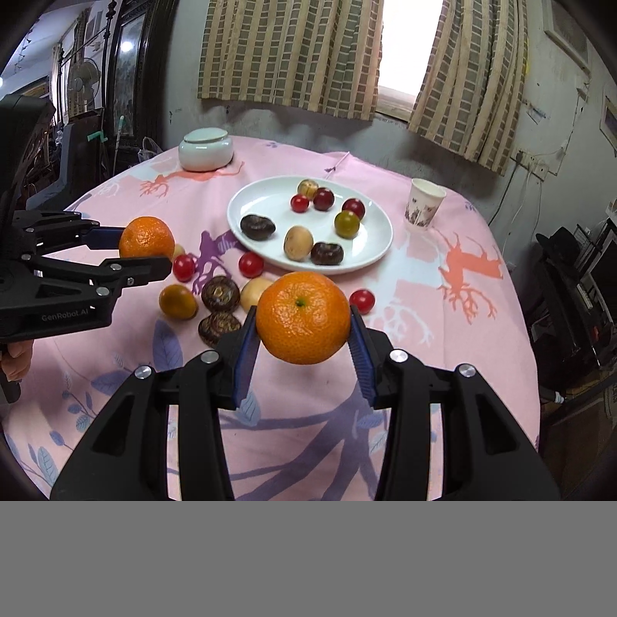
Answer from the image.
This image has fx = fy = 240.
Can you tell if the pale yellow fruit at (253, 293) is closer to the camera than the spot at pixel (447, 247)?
yes
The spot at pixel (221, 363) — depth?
around 2.8 in
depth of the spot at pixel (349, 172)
around 21.4 in
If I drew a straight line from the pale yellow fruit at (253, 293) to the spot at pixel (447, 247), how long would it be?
around 13.6 in
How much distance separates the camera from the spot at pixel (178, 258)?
around 10.2 in
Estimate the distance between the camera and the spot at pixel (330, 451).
around 5.8 in
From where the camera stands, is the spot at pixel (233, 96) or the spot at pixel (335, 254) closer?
the spot at pixel (335, 254)
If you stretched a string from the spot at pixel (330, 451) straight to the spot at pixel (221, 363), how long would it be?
around 6.3 in
